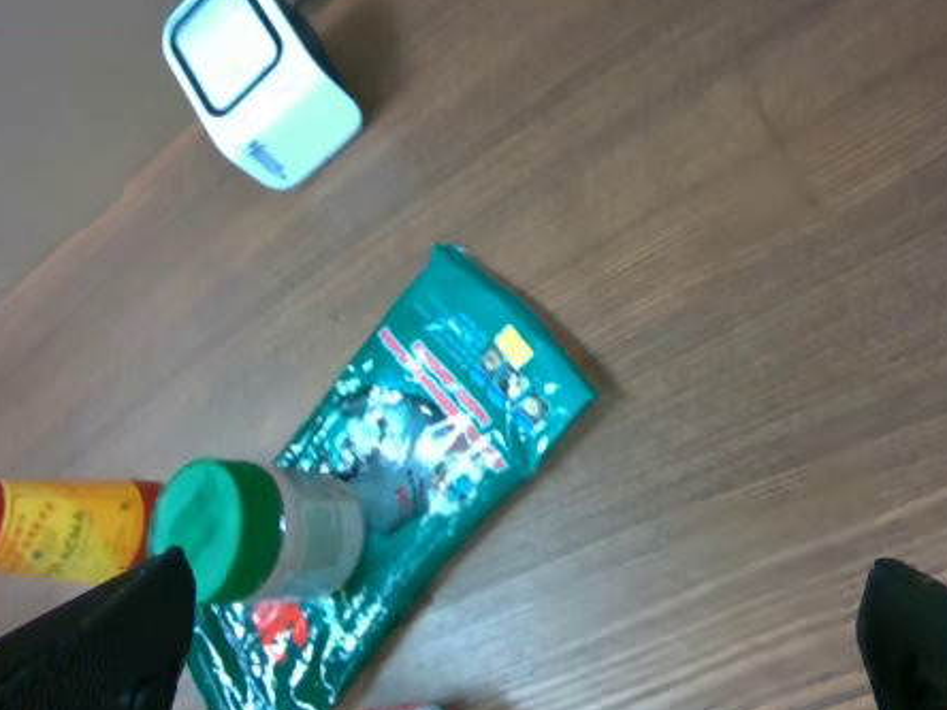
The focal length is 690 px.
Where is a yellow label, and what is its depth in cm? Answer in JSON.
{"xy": [71, 531], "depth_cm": 36.9}
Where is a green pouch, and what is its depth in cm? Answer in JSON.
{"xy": [459, 395], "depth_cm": 35.2}
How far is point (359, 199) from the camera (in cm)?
45.9
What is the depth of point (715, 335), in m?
0.315
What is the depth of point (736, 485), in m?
0.292
